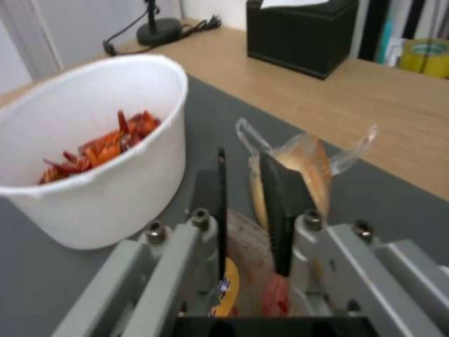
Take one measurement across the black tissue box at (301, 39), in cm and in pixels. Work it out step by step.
Real span ≈ 23.1 cm
Edge pixels: (247, 39), (351, 39)
Span in pixels = 351 − 247 = 104 px
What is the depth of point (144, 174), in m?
0.234
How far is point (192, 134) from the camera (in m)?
0.379
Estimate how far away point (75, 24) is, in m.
0.851
